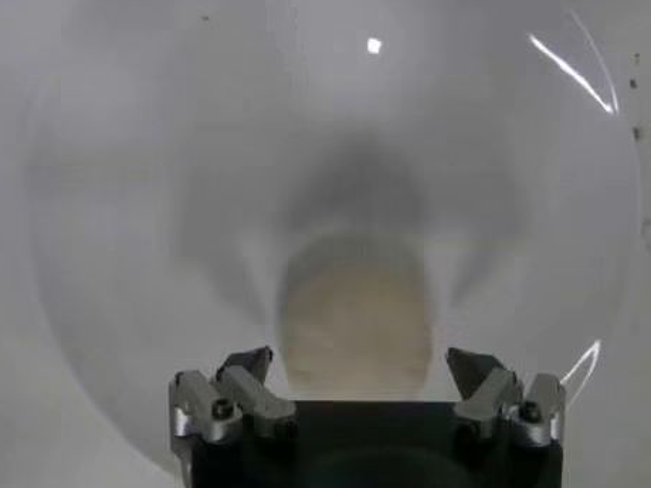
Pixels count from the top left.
Point to the bun, then give the depth in m.

(355,311), 0.26 m

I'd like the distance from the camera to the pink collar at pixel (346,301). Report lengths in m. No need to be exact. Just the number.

Pink collar not found

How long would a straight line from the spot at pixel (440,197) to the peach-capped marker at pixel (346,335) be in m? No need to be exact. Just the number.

Not in this picture

